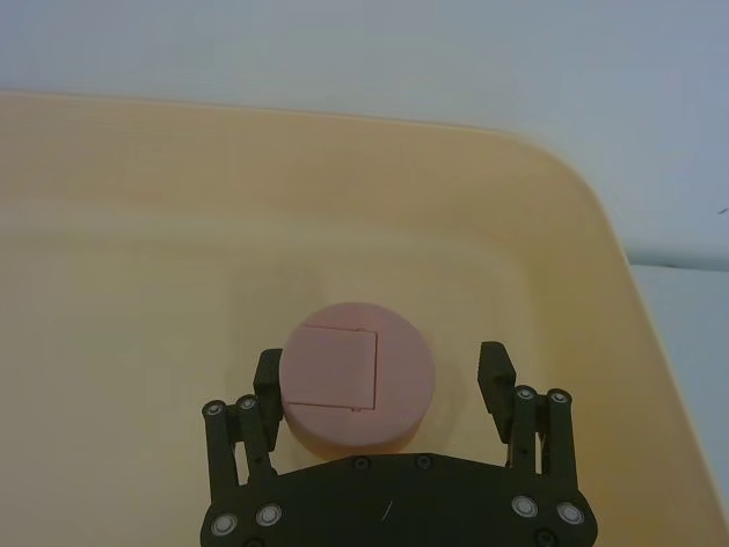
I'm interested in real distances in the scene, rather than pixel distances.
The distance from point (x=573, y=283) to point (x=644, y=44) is 5.7 in.
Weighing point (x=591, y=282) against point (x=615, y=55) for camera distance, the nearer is point (x=591, y=282).
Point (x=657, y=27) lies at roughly 9.9 in from the camera.
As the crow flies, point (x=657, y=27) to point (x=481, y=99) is 3.9 in.
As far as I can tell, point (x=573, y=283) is 9.1 in from the camera.
